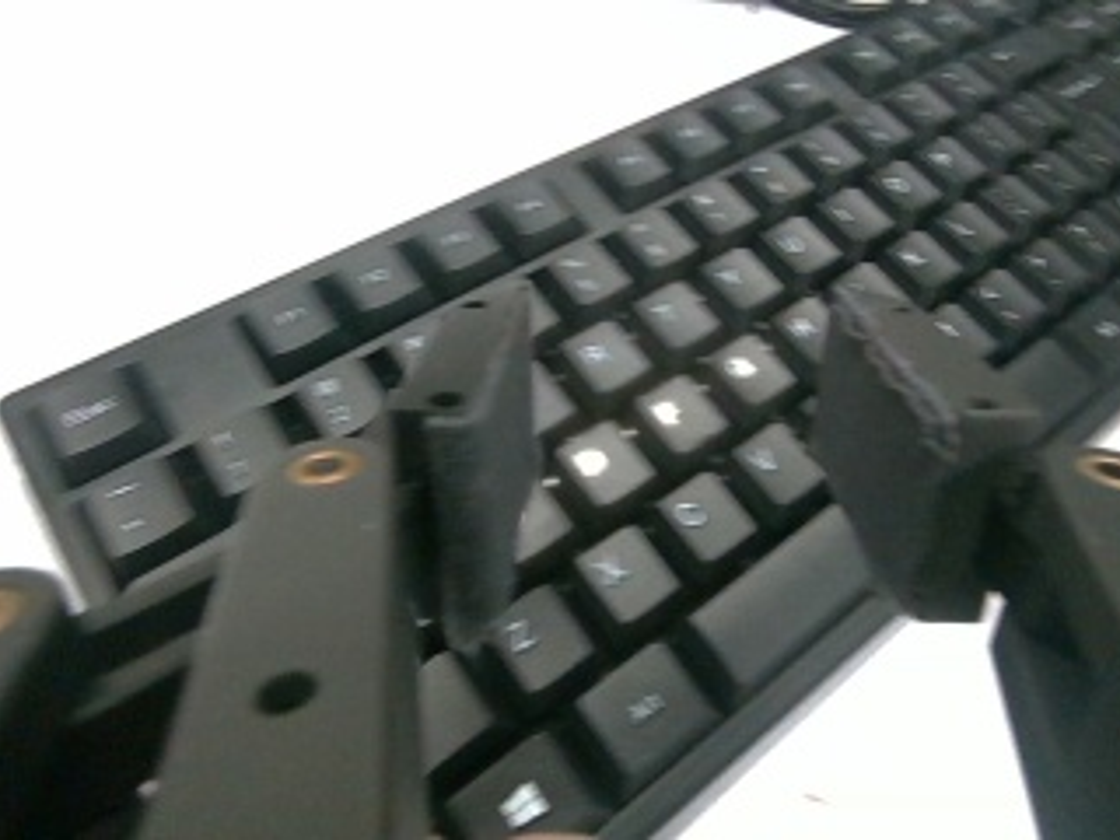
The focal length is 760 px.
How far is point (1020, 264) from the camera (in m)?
0.18
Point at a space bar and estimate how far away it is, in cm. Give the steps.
Position in the image: (764, 621)
Edges: (754, 572), (810, 639)
Span in pixels = √((810 − 754)² + (639 − 572)²) = 87 px
True span ≈ 1.5 cm
Distance from the camera = focal length × true span ÷ span in pixels = 760 × 1.5 ÷ 87 = 13.1 cm
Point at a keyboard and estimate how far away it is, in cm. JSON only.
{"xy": [995, 166], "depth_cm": 19.9}
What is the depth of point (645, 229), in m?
0.17
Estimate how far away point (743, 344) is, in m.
0.16
